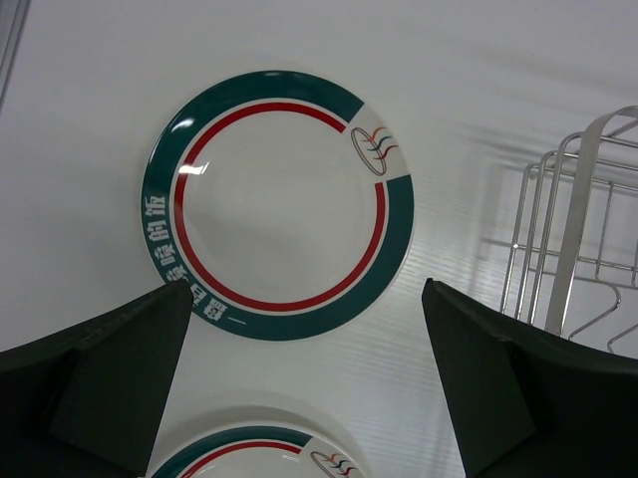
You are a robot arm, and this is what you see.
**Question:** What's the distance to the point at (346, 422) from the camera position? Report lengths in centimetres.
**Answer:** By my estimate, the point at (346, 422) is 31.0 cm from the camera.

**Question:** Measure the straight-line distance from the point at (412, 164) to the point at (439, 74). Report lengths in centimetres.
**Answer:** The actual distance between the point at (412, 164) and the point at (439, 74) is close to 7.6 cm.

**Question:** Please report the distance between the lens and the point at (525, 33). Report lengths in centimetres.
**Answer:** The camera is separated from the point at (525, 33) by 31.5 cm.

